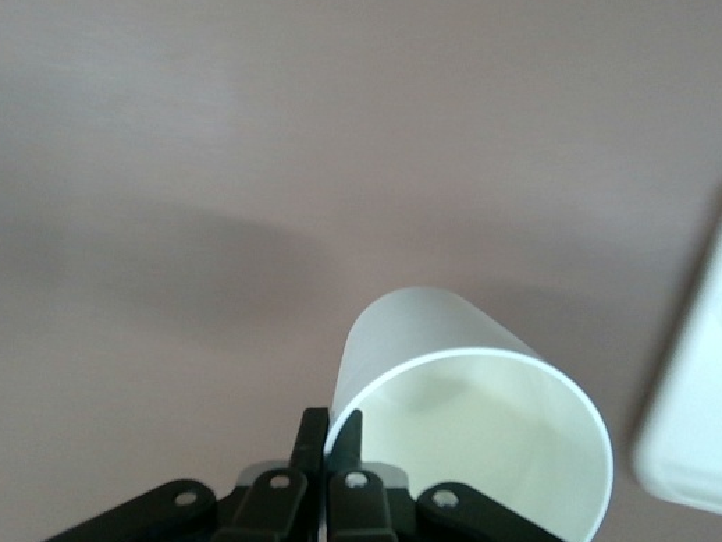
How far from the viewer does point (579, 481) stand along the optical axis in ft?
0.53

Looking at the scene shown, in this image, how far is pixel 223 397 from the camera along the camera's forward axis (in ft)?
1.13

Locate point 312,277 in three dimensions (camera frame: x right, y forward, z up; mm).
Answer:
(-30, 330, -4)

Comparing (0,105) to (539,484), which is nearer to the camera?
(539,484)

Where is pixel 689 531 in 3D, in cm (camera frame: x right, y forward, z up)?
(22.4, 36.9, -17.8)

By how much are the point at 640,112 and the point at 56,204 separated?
0.35 metres

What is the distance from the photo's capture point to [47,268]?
12.81 inches

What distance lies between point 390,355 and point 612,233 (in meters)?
0.23

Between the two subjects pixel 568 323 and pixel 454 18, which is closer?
pixel 454 18

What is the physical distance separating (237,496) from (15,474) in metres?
0.31

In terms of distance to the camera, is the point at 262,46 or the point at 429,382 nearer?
the point at 429,382

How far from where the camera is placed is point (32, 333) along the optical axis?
13.12 inches

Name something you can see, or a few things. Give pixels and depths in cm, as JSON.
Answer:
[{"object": "white cup", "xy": [473, 418], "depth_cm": 21.5}]

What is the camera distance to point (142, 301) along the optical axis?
33.1cm

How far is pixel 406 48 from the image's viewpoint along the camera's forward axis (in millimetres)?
304

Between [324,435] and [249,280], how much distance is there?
195mm

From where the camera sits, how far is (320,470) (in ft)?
0.44

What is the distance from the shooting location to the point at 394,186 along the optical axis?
32.0cm
